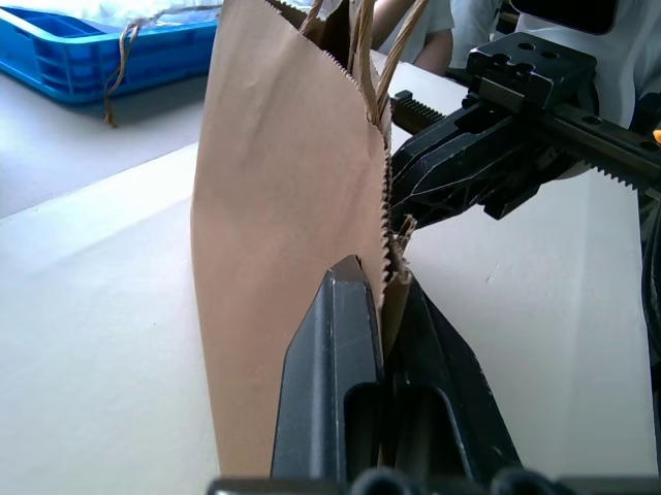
Question: Find which of the point at (642, 335) and the point at (194, 207) lies farther from the camera. Tell me briefly.
Answer: The point at (642, 335).

Question: camera to the point at (159, 80) distance pls
Round it. Tell me briefly.
Answer: 35 centimetres from the camera.

Question: Taking the point at (285, 273) as the closer one, how much farther is the point at (625, 234)? Round it. Tell me briefly.
Answer: About 27 centimetres further away.

Question: Give the 3D distance separating the point at (636, 166) and the point at (548, 144). Round it. Tell me briefly.
Answer: About 3 centimetres, straight-line.

Question: Depth reading at the point at (636, 166)? Round it. Tell me briefly.
Answer: The camera is 12 centimetres from the point at (636, 166).

Question: Checking: how far is the point at (548, 144) from my camera right now? Round it. Tell me briefly.
Answer: About 14 centimetres.

Question: How far is the point at (285, 273) away from the point at (159, 80)? Round it. Tell me briefly.
Answer: They're about 30 centimetres apart.

